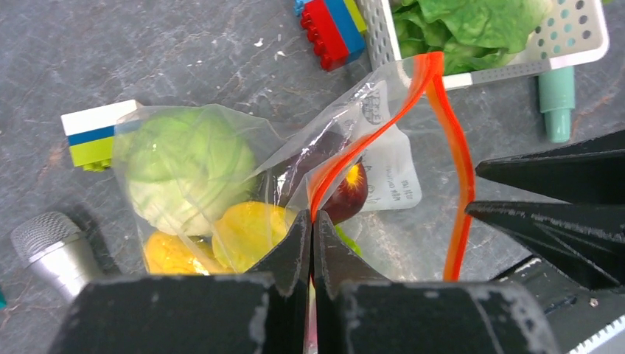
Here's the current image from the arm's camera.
(1) Where along the depth axis is point (553, 124), counting from the camera, in cm? Roughly is fine. Tell me briefly.
Solution: 36 cm from the camera.
(2) Depth to point (74, 246), please. [cm] Roughly is fine. Tell me briefly.
Solution: Maybe 28 cm.
(3) Need depth of point (257, 54) from the camera. [cm] Roughly is fine. Answer in a sentence.
Solution: It's 34 cm away.
(4) From point (213, 165), how far is point (257, 54), in cm? Roughly is fine. Answer in a sentence.
Solution: They're about 16 cm apart.
(5) Tell me the distance between the camera and point (539, 129). [cm] Roughly is fine. Tell me briefly.
Solution: 38 cm from the camera.
(6) distance from camera to point (61, 53), in cm? Roughly is fine. Tell me briefly.
Solution: About 31 cm from the camera.
